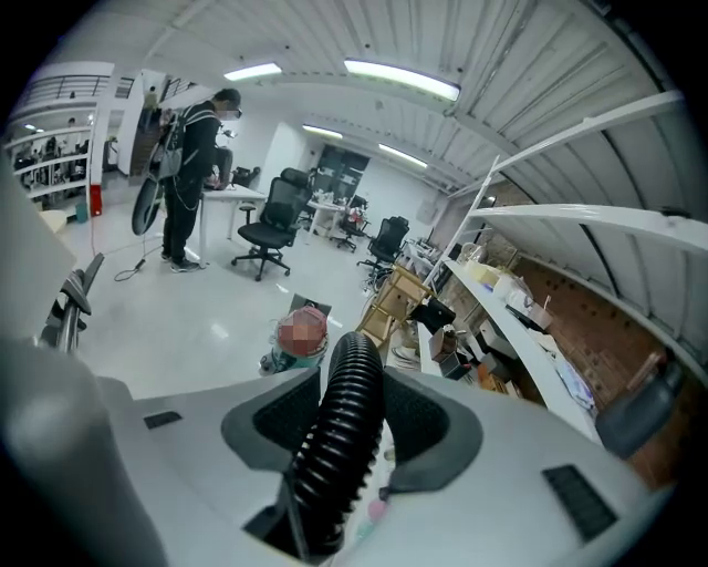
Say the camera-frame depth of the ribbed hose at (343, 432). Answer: Approximately 80 mm.
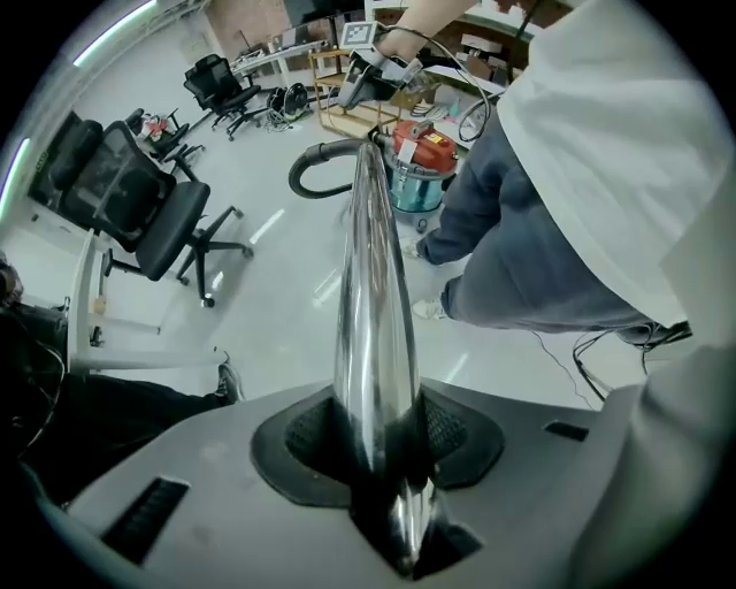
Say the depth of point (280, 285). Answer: Approximately 850 mm.
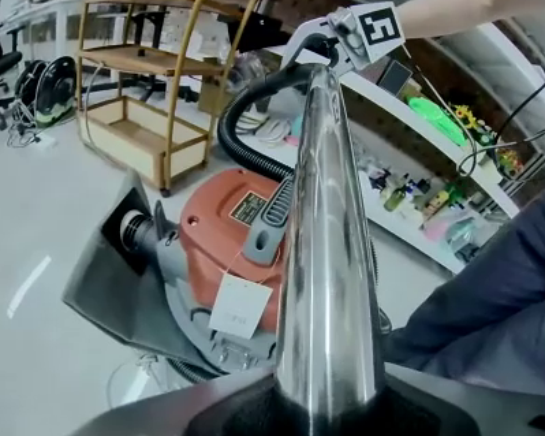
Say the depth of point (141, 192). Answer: Approximately 286 mm.
